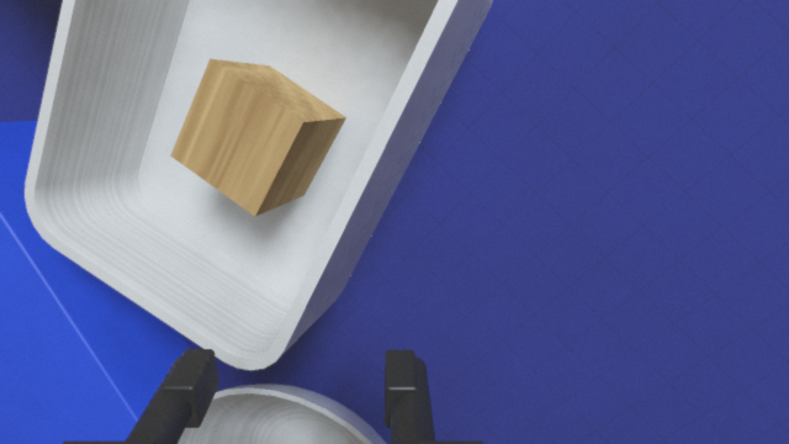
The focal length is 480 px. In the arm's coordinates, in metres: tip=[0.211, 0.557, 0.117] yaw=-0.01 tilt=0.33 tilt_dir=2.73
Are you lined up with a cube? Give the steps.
Cube: at (255, 135)
Going straight down, the gripper lands at: (381, 275)
Error right in the picture ~ -0.039 m
Error up in the picture ~ 0.073 m
Picture right, in the arm's axes = (cos(yaw), sin(yaw)) = (cos(-0.01), sin(-0.01)) = (1.000, -0.010)
Picture up, in the arm's axes = (-sin(yaw), cos(yaw)) = (0.010, 1.000)
Move = error right * picture right + error up * picture up = -0.039 * (1.000, -0.010) + 0.073 * (0.010, 1.000) = (-0.038, 0.073) m
Goal = tip + move = (0.211, 0.557) + (-0.038, 0.073) = (0.173, 0.630) m
Length of the move = sqrt((-0.038)**2 + 0.073**2) = 0.082 m
Lined up (within 0.02 m)? 0.082 >= 0.02, so no
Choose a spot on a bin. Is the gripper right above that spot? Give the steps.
Bin: at (183, 222)
Going straight down, the gripper lands at: (381, 275)
Error right in the picture ~ -0.116 m
Error up in the picture ~ 0.018 m
Picture right, in the arm's axes = (cos(yaw), sin(yaw)) = (cos(-0.01), sin(-0.01)) = (1.000, -0.010)
Picture up, in the arm's axes = (-sin(yaw), cos(yaw)) = (0.010, 1.000)
Move = error right * picture right + error up * picture up = -0.116 * (1.000, -0.010) + 0.018 * (0.010, 1.000) = (-0.116, 0.019) m
Goal = tip + move = (0.211, 0.557) + (-0.116, 0.019) = (0.095, 0.576) m
Length of the move = sqrt((-0.116)**2 + 0.019**2) = 0.118 m
Lined up (within 0.02 m)? 0.118 >= 0.02, so no
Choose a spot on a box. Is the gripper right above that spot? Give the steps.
Box: at (67, 331)
Going straight down, the gripper lands at: (381, 275)
Error right in the picture ~ -0.151 m
Error up in the picture ~ -0.030 m
Picture right, in the arm's axes = (cos(yaw), sin(yaw)) = (cos(-0.01), sin(-0.01)) = (1.000, -0.010)
Picture up, in the arm's axes = (-sin(yaw), cos(yaw)) = (0.010, 1.000)
Move = error right * picture right + error up * picture up = -0.151 * (1.000, -0.010) + (-0.030) * (0.010, 1.000) = (-0.151, -0.028) m
Goal = tip + move = (0.211, 0.557) + (-0.151, -0.028) = (0.060, 0.529) m
Length of the move = sqrt((-0.151)**2 + (-0.028)**2) = 0.154 m
Lined up (within 0.02 m)? 0.154 >= 0.02, so no
